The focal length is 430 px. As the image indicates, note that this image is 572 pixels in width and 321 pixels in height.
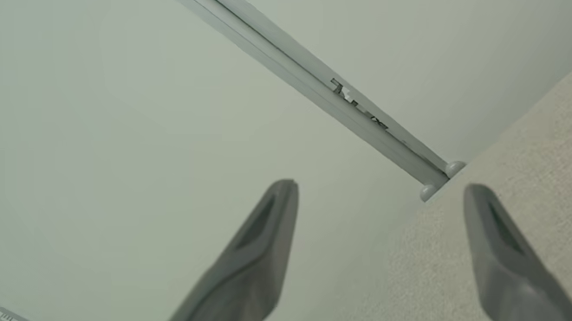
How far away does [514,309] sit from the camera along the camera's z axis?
6.9 cm

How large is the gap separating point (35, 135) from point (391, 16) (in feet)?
2.264

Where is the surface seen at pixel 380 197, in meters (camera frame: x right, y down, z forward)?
(0.178, 0.070, 0.794)

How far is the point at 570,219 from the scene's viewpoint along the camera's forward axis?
23.5 cm

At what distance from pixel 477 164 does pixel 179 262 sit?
29.35 inches

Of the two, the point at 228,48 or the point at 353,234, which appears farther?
the point at 353,234

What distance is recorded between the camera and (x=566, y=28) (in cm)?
56.6

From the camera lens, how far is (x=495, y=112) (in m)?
0.659

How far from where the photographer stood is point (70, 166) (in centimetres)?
91.8

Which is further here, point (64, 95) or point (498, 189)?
point (64, 95)

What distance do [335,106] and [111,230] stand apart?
563 mm

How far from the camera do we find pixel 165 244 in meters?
0.970

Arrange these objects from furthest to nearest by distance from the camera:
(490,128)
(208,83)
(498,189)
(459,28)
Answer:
(208,83)
(490,128)
(459,28)
(498,189)

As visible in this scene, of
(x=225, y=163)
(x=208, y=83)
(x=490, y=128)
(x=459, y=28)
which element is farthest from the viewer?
(x=225, y=163)

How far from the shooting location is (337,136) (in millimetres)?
753

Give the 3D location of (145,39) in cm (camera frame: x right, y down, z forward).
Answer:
(-22.0, -19.5, 75.0)

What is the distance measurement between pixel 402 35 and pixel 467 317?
482 mm

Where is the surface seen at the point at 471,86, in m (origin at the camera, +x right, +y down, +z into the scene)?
(0.297, -0.123, 0.647)

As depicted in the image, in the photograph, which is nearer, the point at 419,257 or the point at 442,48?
the point at 419,257

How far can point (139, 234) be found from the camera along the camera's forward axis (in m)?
0.972

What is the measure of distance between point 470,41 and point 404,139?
0.199 m

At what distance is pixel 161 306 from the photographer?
1070 mm
